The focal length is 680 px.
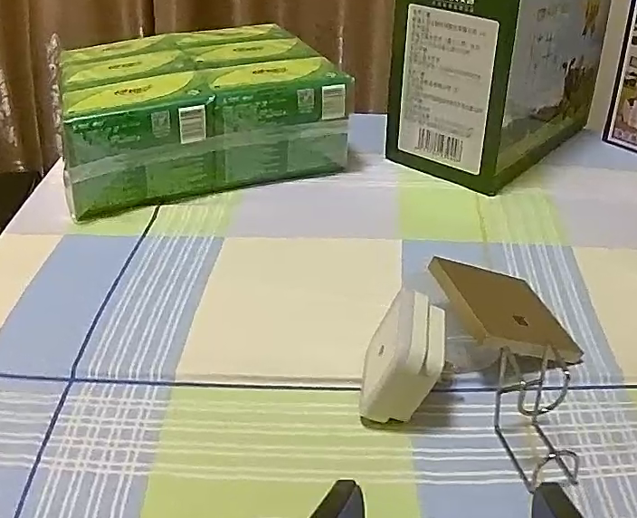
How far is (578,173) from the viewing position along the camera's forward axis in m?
0.676

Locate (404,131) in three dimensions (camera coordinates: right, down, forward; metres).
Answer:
(0.081, -0.126, 0.656)

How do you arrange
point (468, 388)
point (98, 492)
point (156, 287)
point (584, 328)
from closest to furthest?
point (98, 492) < point (468, 388) < point (584, 328) < point (156, 287)

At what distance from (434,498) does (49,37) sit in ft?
5.065

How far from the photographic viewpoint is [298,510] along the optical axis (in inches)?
13.09

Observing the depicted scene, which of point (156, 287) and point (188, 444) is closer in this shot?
point (188, 444)

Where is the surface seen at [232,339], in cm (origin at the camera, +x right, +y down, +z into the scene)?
(-5.8, 5.2, 44.9)

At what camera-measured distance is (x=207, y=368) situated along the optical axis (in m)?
0.426

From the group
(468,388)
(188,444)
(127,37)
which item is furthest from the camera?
(127,37)

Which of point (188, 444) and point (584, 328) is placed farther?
point (584, 328)

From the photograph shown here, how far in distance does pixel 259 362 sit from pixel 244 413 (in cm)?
4.5

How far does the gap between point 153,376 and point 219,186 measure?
0.778ft

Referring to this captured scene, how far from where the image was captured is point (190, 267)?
523 mm

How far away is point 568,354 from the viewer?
417 mm

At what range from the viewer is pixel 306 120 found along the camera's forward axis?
0.610 m

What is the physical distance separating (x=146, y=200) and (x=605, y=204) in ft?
1.425

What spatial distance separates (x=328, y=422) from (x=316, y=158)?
0.314m

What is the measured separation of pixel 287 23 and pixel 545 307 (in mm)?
1234

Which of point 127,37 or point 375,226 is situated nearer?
point 375,226

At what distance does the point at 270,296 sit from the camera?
1.610 ft

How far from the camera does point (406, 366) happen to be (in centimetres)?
35.1

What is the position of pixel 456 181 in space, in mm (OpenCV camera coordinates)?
(131, -76, 639)

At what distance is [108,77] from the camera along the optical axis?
61.5cm
